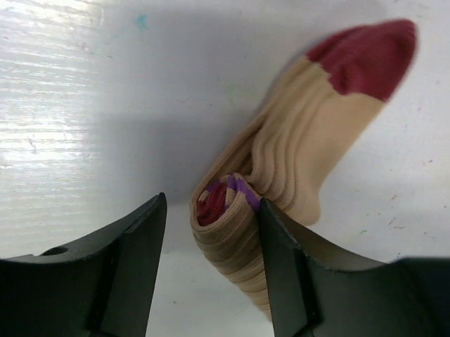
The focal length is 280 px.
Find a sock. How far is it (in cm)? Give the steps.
Pixel: (336, 88)
Edges: (222, 273), (359, 26)
Size in the image = √((359 − 222)² + (273 − 26)²) = 282 px
Actual size ≈ 15.9 cm
Depth = focal length × actual size ÷ size in the image = 280 × 15.9 ÷ 282 = 15.8 cm
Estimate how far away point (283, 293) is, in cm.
9.0
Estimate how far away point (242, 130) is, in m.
0.165
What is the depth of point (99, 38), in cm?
12.5
